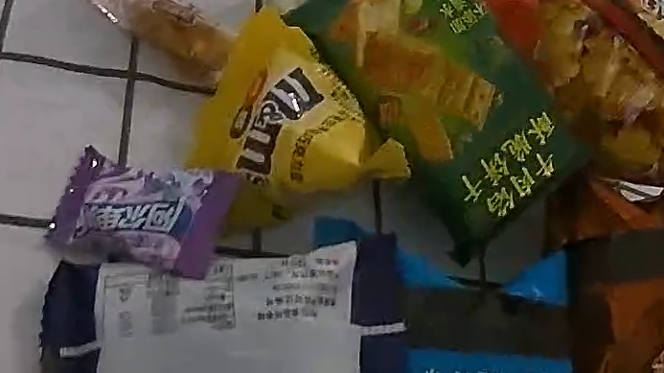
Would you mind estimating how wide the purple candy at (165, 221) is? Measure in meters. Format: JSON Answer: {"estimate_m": 0.022}
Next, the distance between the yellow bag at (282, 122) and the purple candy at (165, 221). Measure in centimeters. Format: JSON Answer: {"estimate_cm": 3.5}
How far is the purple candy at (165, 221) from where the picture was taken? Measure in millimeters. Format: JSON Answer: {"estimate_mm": 164}
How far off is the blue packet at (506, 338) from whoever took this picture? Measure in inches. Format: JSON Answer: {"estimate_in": 6.2}
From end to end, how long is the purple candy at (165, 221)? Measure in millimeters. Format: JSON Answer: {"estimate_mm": 40}
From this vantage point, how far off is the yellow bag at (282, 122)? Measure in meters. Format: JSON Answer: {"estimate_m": 0.165}
